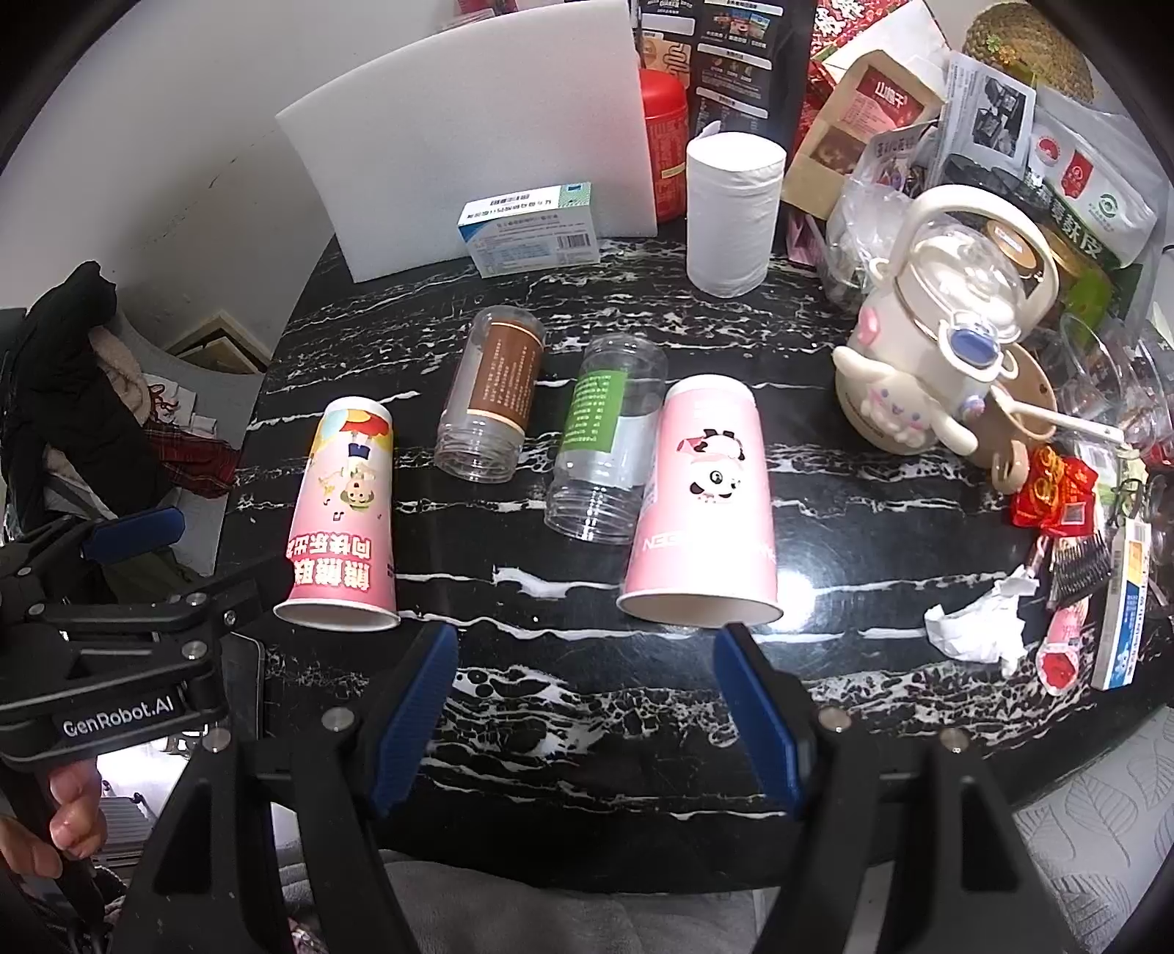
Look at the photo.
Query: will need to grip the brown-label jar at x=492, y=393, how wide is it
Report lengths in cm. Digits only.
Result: 5.6
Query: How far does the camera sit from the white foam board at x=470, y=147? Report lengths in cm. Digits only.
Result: 29.9
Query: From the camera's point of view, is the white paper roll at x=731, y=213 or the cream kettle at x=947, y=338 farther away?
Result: white paper roll
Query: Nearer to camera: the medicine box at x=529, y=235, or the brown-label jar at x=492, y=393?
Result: brown-label jar
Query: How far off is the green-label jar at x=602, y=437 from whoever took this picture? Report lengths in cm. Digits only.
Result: 25.4
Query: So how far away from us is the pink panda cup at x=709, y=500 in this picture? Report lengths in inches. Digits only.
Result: 8.4
